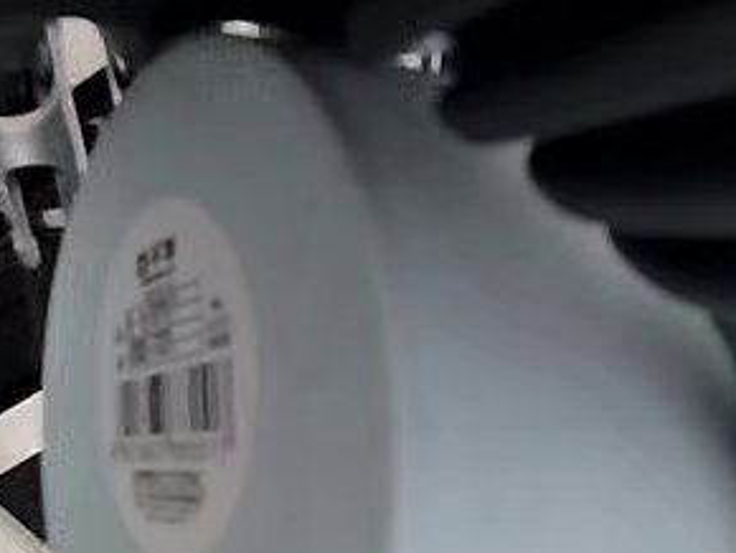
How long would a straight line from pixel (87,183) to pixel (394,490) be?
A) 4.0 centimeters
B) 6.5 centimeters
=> B)
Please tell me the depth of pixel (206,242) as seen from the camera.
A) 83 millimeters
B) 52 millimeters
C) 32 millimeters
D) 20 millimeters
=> A)
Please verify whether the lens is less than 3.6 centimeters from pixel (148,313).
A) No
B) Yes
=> A)
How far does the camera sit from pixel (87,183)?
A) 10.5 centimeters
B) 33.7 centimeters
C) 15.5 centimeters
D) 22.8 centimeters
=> A)
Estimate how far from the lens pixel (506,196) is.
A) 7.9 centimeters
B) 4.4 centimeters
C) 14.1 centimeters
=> A)
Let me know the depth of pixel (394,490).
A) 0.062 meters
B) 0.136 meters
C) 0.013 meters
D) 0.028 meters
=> A)
